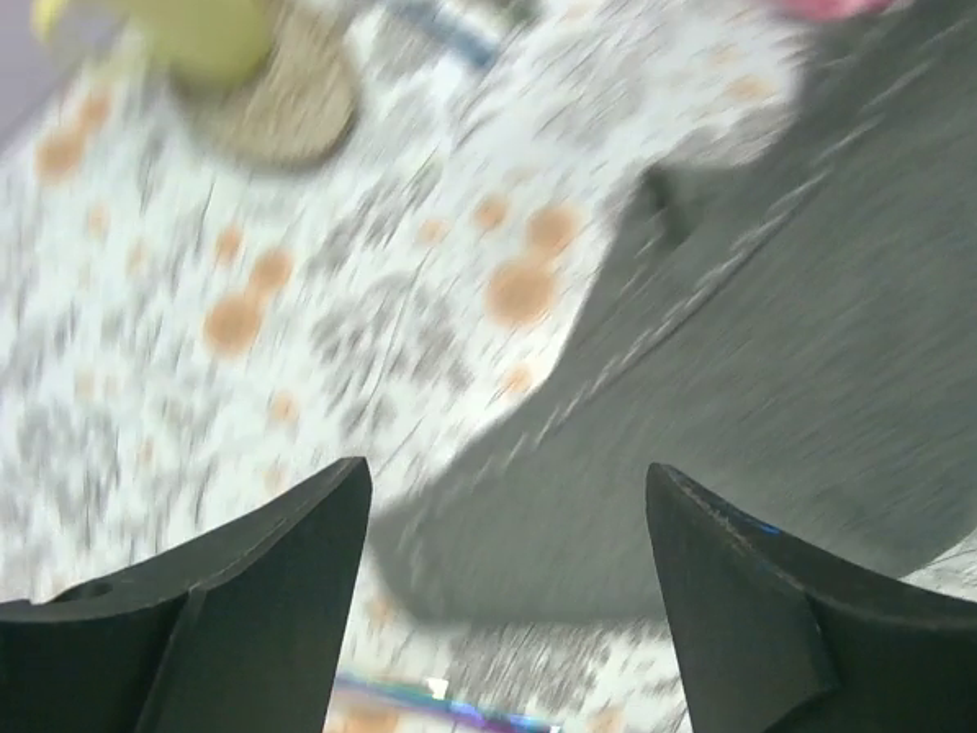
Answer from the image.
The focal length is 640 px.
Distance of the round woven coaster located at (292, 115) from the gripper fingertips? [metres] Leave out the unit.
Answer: 0.364
